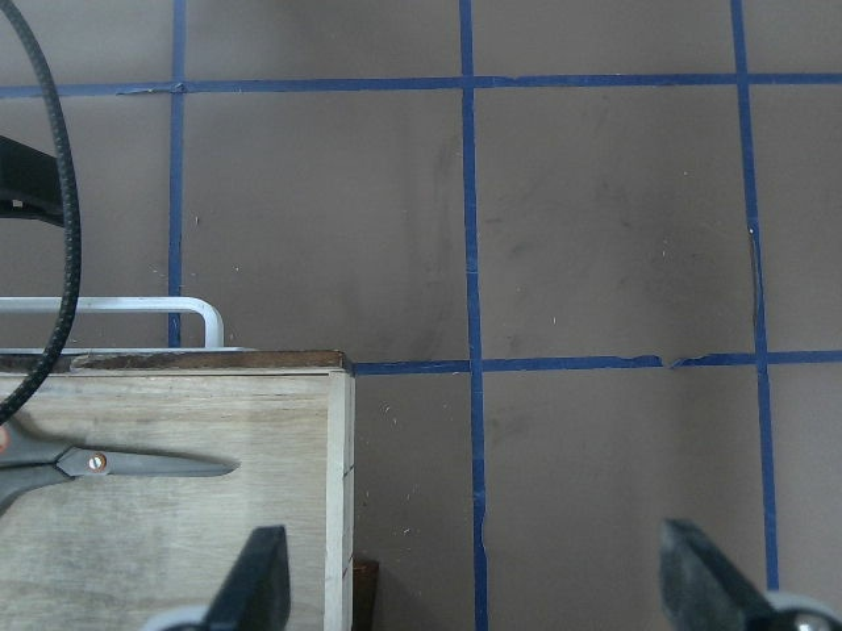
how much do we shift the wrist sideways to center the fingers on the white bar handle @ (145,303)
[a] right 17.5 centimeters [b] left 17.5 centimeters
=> b
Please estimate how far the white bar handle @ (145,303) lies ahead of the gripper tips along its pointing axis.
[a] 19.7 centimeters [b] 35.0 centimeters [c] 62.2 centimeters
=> a
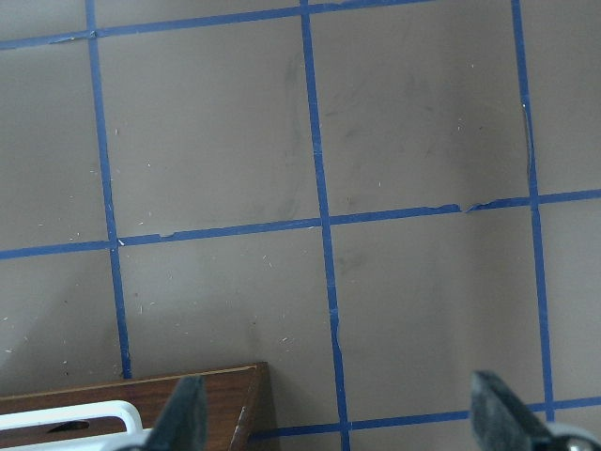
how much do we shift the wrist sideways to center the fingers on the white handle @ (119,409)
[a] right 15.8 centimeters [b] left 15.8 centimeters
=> b
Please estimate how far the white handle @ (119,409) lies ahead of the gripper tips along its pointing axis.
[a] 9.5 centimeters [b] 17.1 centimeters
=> b
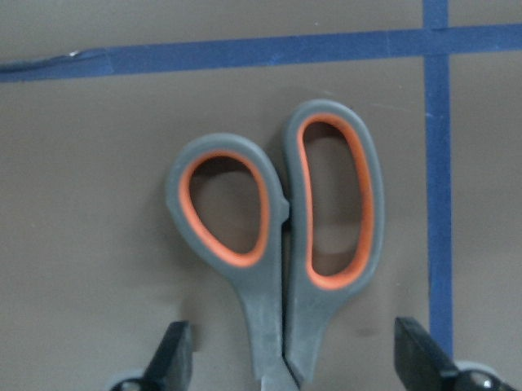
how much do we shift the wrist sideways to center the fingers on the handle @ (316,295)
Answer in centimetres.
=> Right 0.8 centimeters.
